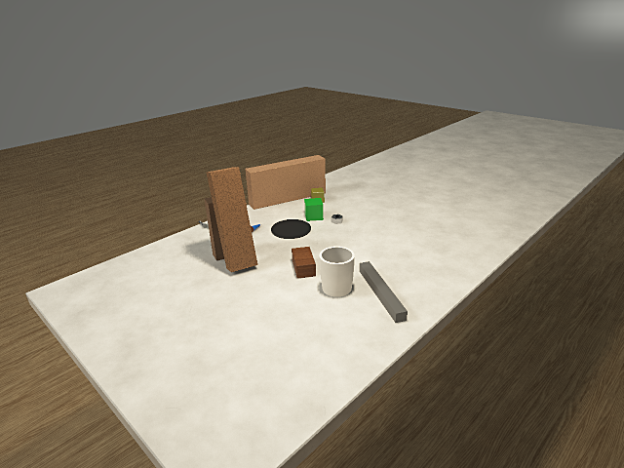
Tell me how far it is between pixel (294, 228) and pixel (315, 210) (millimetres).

About 73 millimetres

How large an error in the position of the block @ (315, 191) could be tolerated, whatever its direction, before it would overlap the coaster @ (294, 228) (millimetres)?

About 107 millimetres

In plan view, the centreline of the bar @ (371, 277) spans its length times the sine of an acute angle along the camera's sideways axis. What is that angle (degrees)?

About 15°

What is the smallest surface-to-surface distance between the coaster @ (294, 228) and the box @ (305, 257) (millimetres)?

About 94 millimetres

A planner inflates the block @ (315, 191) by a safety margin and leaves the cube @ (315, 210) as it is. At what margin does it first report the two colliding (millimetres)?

About 60 millimetres

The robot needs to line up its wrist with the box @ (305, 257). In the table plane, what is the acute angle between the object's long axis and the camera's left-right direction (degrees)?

About 80°

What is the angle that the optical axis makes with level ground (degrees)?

About 28°

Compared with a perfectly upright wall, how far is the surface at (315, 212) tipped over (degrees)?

About 0°

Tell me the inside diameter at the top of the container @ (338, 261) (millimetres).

About 56 millimetres

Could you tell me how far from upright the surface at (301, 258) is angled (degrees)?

About 90°

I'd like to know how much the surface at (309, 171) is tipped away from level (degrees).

About 90°

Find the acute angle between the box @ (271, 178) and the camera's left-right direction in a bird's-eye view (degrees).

About 27°

